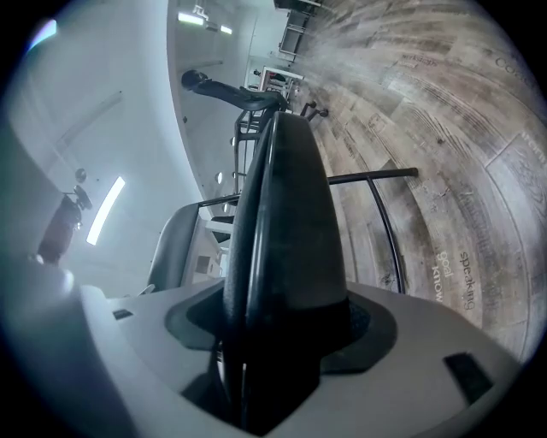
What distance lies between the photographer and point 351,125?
1.696 feet

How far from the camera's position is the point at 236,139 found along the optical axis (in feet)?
2.881

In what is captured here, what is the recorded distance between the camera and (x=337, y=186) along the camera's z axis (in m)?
0.612

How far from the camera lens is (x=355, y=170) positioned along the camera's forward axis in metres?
0.488

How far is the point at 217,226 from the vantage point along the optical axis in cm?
73.2

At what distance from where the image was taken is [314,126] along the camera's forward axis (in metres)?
0.972

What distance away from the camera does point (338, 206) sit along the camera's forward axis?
1.944 feet

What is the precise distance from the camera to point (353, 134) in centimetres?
50.9

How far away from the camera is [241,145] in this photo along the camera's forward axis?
4.423ft
